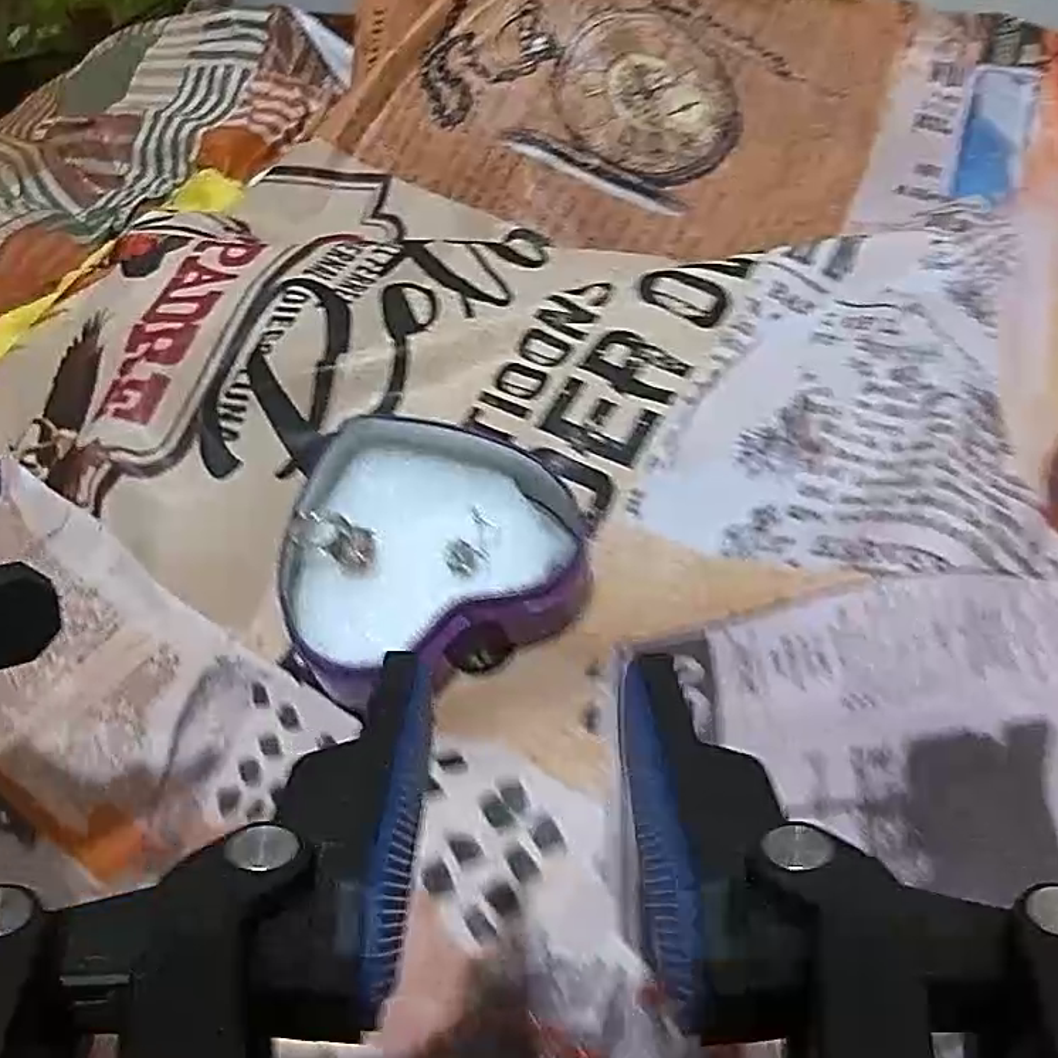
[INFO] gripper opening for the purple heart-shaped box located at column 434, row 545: 101 millimeters.
